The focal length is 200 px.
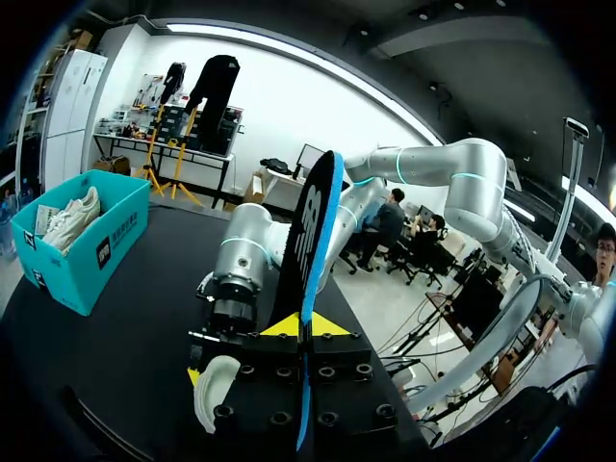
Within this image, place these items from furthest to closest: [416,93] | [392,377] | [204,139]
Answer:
[416,93]
[204,139]
[392,377]

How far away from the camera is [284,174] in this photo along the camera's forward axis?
2593 millimetres

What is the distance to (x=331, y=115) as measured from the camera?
2.725 metres

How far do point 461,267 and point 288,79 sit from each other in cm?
532.5

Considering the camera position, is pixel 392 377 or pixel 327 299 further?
pixel 392 377

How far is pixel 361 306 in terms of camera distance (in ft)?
6.477

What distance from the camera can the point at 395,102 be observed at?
249.9 centimetres

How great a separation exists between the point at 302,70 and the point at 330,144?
1.297 meters

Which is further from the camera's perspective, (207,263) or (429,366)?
(429,366)

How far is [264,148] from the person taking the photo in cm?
273.6

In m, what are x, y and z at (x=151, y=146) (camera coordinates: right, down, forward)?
(-1.910, -1.101, 1.790)

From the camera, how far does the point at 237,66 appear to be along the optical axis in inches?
55.63

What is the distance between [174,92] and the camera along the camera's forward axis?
5.033ft

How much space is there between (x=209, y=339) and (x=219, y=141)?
8.287ft

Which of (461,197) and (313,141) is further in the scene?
(313,141)

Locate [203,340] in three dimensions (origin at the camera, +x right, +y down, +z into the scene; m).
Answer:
(-0.163, 0.166, 0.263)

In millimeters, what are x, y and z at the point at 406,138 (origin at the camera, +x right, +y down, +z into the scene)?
(1868, -1823, 3146)

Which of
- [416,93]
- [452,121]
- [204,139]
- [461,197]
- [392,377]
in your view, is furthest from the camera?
[452,121]

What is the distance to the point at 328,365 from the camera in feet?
0.233

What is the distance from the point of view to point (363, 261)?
9.127 feet

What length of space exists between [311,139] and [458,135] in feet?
9.885

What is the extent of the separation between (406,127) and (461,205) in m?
3.749

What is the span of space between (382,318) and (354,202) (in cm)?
178.6
